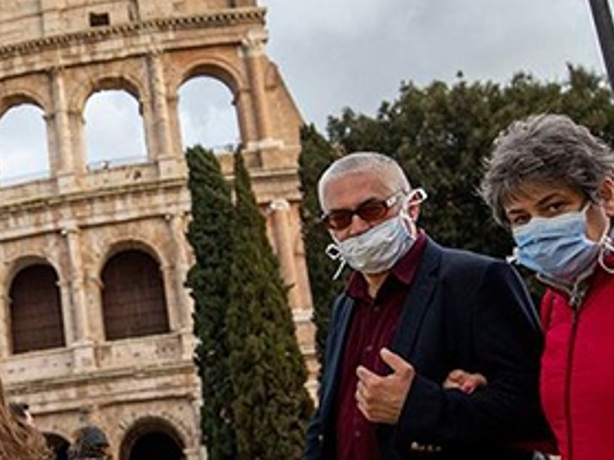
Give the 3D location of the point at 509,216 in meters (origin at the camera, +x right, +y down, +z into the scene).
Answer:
(0.52, -0.03, 2.54)

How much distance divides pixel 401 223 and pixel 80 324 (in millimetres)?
20791

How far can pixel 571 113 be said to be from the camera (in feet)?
61.1

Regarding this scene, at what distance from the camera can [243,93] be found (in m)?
24.8

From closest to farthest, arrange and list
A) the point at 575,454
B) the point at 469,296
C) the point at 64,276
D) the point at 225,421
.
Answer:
the point at 575,454 → the point at 469,296 → the point at 225,421 → the point at 64,276

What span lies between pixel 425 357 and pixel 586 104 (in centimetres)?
1691

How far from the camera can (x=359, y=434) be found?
2773 millimetres

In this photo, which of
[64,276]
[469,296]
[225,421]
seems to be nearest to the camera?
[469,296]

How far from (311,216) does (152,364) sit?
5847 millimetres

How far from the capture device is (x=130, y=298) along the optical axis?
24223 millimetres

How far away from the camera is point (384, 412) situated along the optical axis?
2426mm

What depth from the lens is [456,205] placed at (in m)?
18.2

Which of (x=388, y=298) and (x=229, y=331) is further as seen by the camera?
(x=229, y=331)

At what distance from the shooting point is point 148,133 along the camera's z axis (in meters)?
24.4

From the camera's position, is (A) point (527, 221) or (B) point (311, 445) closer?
(A) point (527, 221)

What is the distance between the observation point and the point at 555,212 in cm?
243

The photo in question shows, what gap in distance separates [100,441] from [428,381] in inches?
109

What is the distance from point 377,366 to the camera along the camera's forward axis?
278 centimetres

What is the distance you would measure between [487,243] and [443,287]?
1554 cm

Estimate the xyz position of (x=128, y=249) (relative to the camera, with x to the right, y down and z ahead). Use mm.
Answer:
(-4595, 510, 24286)

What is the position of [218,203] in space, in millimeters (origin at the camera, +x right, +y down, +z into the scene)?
(-1793, -534, 19273)

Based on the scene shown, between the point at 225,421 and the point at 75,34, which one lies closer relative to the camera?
the point at 225,421

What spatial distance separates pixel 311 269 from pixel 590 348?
1727 centimetres
